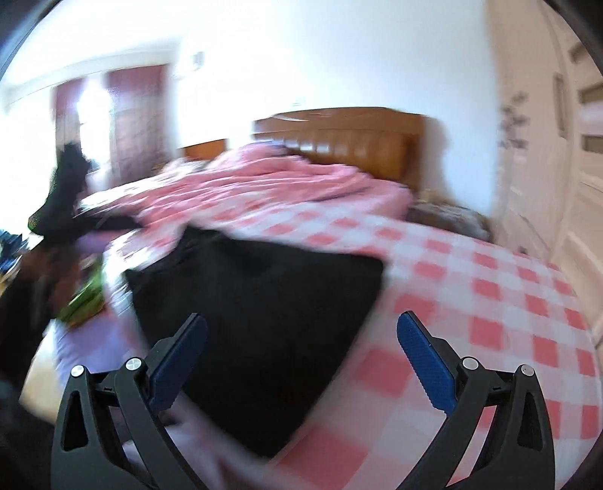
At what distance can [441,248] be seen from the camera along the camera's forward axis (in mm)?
437

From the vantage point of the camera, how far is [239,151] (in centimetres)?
184.6

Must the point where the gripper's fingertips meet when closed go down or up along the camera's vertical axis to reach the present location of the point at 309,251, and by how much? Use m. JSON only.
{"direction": "up", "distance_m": 0.035}

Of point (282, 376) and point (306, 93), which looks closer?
point (282, 376)

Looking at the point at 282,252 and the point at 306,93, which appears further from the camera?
the point at 306,93

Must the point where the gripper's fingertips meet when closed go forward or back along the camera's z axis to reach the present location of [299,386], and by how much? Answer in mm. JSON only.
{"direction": "forward", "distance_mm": 50}

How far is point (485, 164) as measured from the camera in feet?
4.087

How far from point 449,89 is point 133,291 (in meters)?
2.045

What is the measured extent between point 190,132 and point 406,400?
4.369m

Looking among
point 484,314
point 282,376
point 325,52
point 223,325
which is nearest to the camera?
point 282,376

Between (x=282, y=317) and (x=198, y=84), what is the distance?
4.135 meters

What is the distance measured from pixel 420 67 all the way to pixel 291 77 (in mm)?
1293

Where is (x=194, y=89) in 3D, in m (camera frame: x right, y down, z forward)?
(-1.820, -2.704, 2.903)

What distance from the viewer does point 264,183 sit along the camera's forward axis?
3.951ft

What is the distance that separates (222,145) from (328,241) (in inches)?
120.75

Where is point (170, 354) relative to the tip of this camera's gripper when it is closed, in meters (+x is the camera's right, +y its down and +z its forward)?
(-0.051, 0.003, -0.057)

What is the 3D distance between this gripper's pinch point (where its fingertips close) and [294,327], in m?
0.094

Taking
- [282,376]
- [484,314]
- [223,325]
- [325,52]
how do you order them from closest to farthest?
[282,376]
[223,325]
[484,314]
[325,52]

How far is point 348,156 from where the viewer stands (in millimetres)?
1754

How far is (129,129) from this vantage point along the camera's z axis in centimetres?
291.9

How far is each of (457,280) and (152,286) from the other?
46.9 cm

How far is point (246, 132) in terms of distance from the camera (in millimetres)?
2573

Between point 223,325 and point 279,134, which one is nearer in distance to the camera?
point 223,325

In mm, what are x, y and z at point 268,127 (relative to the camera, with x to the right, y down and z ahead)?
(-373, -1315, 2244)

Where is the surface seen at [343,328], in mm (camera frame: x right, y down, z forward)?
(44, 86, 243)

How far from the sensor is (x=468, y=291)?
1.017ft

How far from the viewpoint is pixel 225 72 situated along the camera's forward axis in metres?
2.392
